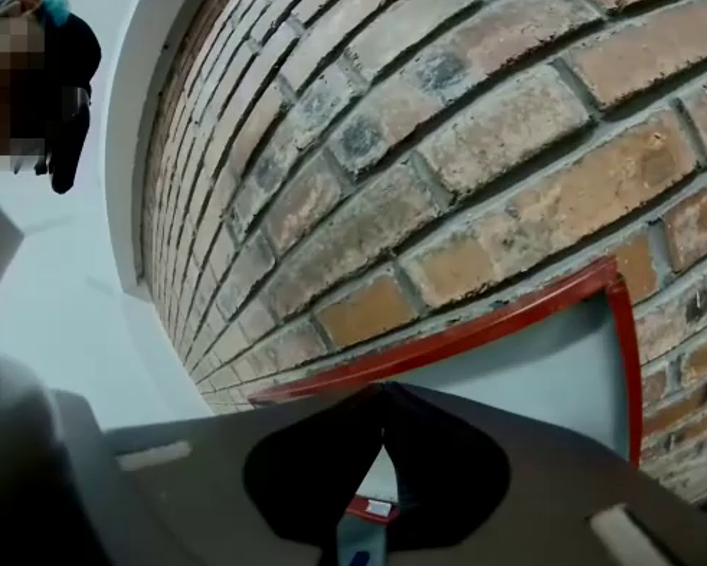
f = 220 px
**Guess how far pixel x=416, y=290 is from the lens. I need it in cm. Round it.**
About 17 cm from the camera.

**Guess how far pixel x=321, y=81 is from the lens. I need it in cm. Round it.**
About 15 cm from the camera.

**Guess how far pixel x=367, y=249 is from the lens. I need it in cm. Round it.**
About 18 cm from the camera.

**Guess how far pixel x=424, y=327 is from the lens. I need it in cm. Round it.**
About 17 cm from the camera.

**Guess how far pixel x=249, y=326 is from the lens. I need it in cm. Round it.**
About 34 cm from the camera.

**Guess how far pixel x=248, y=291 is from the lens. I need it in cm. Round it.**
About 31 cm from the camera.

